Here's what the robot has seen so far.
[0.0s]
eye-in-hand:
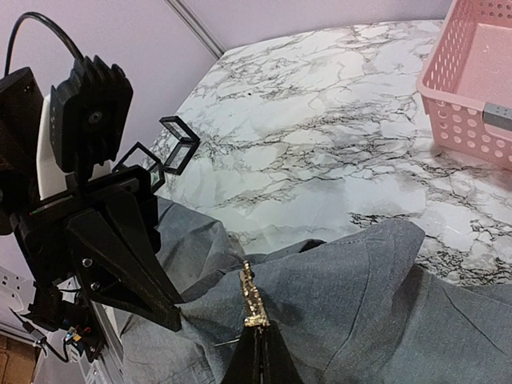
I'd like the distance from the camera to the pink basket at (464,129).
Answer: 190 mm
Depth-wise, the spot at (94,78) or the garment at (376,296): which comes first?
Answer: The spot at (94,78)
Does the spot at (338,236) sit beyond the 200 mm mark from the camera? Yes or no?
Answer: Yes
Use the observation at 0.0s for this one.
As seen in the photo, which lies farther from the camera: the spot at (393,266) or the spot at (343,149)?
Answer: The spot at (343,149)
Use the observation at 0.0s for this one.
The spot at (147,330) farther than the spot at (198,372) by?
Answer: 55 mm
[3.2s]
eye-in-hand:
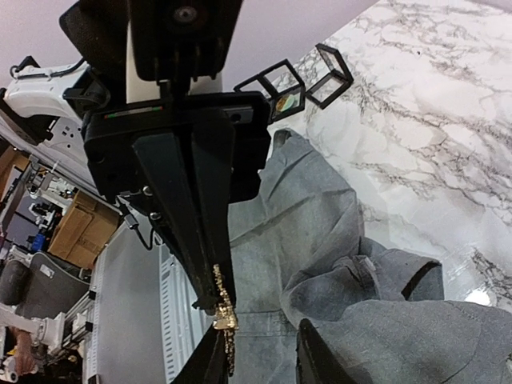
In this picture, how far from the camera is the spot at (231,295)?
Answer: 98 mm
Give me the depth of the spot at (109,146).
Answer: 112 mm
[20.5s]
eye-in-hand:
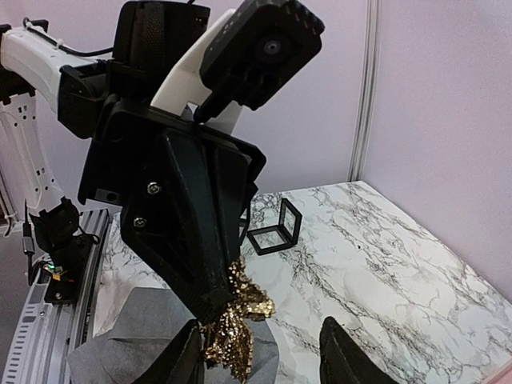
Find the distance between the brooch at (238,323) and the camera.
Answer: 79 mm
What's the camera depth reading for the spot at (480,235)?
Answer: 421 mm
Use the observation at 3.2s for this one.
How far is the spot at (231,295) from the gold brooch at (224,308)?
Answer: 8 mm
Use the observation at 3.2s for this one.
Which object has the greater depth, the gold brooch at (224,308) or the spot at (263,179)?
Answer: The spot at (263,179)
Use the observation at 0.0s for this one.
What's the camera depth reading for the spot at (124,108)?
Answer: 116 mm
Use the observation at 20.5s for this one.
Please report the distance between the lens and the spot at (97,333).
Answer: 316 mm
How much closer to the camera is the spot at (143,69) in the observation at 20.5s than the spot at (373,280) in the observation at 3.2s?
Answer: 31 mm
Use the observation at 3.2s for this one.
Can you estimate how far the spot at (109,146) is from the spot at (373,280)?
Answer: 203 mm
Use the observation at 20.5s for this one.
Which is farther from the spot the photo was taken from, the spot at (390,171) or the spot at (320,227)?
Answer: The spot at (390,171)
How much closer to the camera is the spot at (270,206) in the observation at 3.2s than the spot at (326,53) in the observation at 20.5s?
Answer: 298 mm
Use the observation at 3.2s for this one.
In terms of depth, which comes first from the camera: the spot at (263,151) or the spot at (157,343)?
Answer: The spot at (263,151)
